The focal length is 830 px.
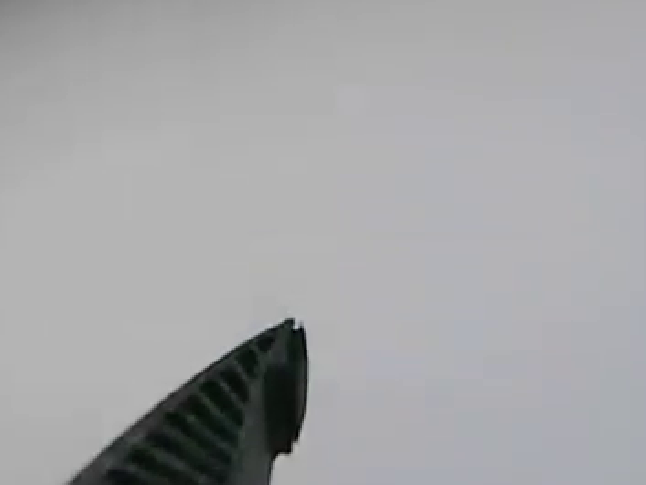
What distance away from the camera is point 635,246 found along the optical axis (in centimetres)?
36.1

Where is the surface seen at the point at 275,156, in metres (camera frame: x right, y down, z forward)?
(-0.027, -0.048, 0.466)

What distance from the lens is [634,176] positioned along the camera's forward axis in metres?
0.38

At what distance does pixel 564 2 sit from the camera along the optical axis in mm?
478

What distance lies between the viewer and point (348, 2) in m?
0.54

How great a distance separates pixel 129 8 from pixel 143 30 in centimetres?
3.7

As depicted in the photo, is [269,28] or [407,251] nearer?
[407,251]

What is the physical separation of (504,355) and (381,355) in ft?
0.17

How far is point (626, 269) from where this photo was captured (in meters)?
0.35

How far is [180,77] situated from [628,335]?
331mm

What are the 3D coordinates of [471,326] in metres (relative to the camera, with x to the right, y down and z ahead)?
(0.064, 0.037, 0.359)

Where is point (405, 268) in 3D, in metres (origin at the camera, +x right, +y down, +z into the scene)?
(0.039, 0.012, 0.390)

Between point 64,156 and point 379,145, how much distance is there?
0.664 feet

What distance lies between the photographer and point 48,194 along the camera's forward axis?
19.76 inches

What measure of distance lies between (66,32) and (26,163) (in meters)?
0.14

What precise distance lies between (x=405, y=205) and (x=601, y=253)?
10.0cm

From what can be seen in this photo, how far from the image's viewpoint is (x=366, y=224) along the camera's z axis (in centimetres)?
41.4

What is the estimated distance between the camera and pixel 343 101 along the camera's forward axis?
0.48m

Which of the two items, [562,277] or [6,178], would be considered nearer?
[562,277]

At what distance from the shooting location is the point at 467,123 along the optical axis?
43.8cm

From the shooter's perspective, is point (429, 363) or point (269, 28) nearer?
point (429, 363)
